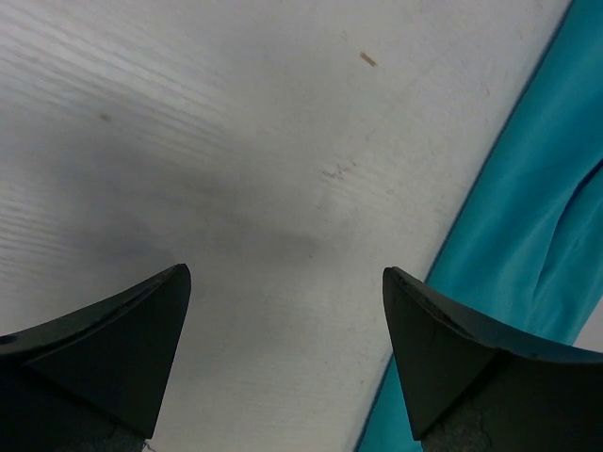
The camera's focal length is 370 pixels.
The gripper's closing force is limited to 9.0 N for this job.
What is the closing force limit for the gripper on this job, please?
The closing force limit is 9.0 N.
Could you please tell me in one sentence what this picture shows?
Two dark gripper fingers are over a pale, slightly marked surface, with a teal cloth along the right side.
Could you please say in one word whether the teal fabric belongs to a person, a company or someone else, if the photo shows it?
Unknown
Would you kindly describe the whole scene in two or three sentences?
The view looks onto a light greyish surface with a few small dark marks and some soft shadows. A folded teal cloth runs along the right side, and two dark gripper fingers reach in from the bottom corners. Nothing is held between the fingers.
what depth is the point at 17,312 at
14.2 centimetres
